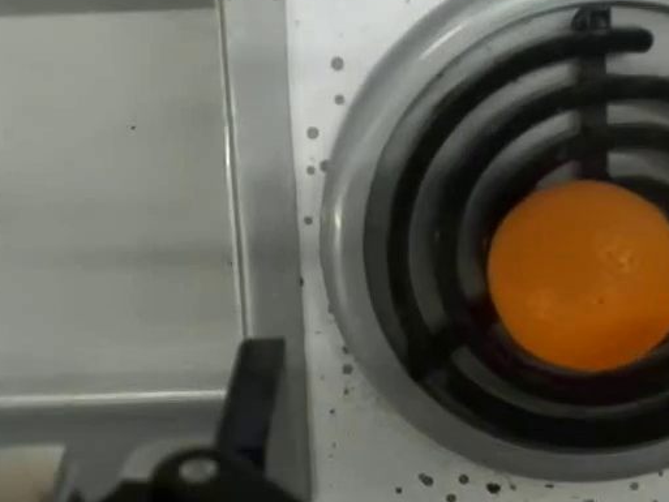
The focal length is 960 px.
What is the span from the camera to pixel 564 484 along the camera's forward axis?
24.4 cm

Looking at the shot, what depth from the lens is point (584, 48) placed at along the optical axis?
0.209m

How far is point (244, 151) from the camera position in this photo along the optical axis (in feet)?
0.765

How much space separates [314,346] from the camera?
245 millimetres

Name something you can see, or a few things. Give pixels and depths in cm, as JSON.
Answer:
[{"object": "stove burner", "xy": [344, 210], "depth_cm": 23.1}, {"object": "sink", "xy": [269, 185], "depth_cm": 23.5}, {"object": "orange toy", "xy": [587, 277], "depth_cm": 19.2}]

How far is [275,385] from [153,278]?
188 millimetres

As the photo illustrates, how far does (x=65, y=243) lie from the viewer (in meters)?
0.318

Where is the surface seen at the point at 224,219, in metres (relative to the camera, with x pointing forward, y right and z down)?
(0.309, -0.035, -0.010)

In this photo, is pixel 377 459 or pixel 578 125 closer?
pixel 578 125

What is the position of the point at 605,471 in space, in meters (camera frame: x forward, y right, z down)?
(0.230, 0.066, 0.054)

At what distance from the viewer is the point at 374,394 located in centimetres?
24.4

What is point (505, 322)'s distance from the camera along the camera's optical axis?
0.660 feet

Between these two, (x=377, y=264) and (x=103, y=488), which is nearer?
(x=377, y=264)

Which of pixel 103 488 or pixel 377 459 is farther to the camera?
pixel 103 488

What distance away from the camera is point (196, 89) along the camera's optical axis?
298mm

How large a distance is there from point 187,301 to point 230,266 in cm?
2.0

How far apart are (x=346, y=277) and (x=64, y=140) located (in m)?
0.122
